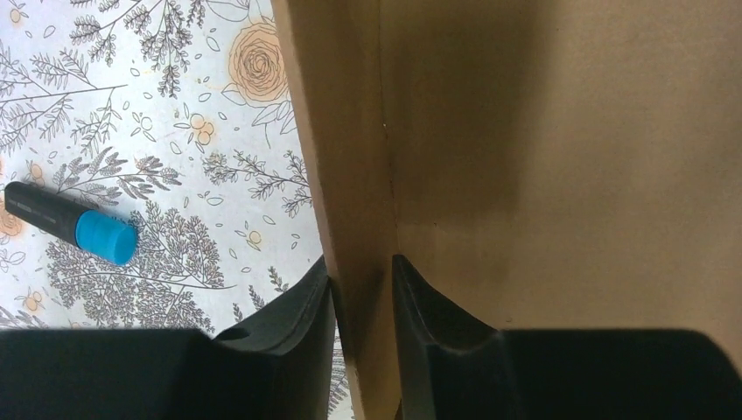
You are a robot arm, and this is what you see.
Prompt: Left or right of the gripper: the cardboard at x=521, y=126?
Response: right

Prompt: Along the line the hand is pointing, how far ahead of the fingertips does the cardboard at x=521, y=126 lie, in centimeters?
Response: 4.0 cm

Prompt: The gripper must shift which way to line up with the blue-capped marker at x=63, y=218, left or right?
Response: left

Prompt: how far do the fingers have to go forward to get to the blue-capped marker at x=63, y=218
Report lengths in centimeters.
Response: 6.6 cm

